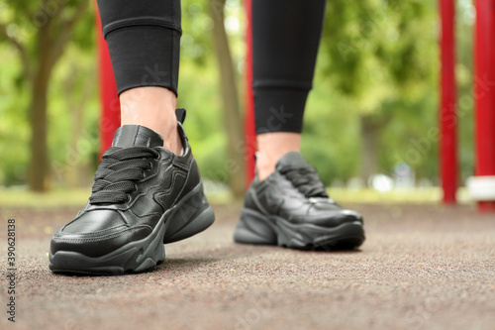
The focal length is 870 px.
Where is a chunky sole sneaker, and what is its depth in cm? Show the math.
Location: (133, 207)
Edges: (69, 273), (190, 150)
Apparent size = sqrt((190 - 69)**2 + (273 - 150)**2) = 173 px
True size ~ 20.6 cm
Depth = focal length * true size / apparent size = 870 * 20.6 / 173 = 103.6 cm
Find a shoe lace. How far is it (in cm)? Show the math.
Location: (120, 173)
Edges: (90, 202), (150, 148)
Apparent size = sqrt((150 - 90)**2 + (202 - 148)**2) = 81 px
True size ~ 9.7 cm
Depth = focal length * true size / apparent size = 870 * 9.7 / 81 = 104.2 cm
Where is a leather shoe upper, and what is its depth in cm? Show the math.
Location: (297, 195)
Edges: (254, 179), (361, 219)
Apparent size = sqrt((361 - 254)**2 + (219 - 179)**2) = 114 px
True size ~ 17.1 cm
Depth = focal length * true size / apparent size = 870 * 17.1 / 114 = 130.5 cm
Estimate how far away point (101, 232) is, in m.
0.994
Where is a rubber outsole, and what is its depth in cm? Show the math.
Location: (146, 247)
Edges: (56, 273), (211, 211)
Apparent size = sqrt((211 - 56)**2 + (273 - 211)**2) = 167 px
True size ~ 19.7 cm
Depth = focal length * true size / apparent size = 870 * 19.7 / 167 = 102.6 cm
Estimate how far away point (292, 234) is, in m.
1.272
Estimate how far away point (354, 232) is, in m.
1.227
